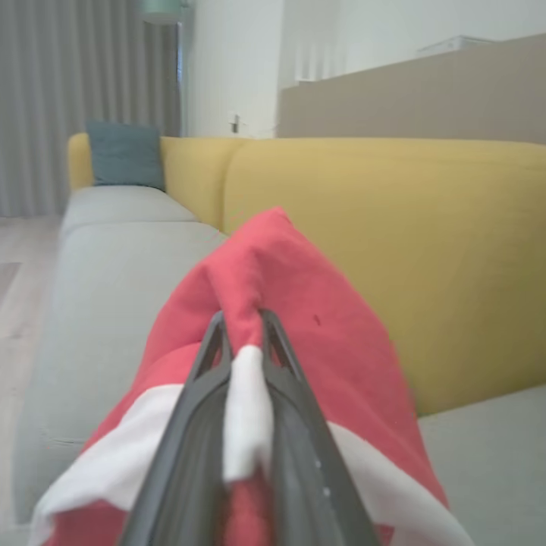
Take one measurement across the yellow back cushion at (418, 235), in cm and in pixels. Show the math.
Real span ~ 43.6 cm
Opposite edges: (414, 392), (422, 140)
Span in the image = sqrt((422 - 414)**2 + (392 - 140)**2) = 252 px
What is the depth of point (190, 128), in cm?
301.7
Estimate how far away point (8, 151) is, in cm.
292.3
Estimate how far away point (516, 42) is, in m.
0.715
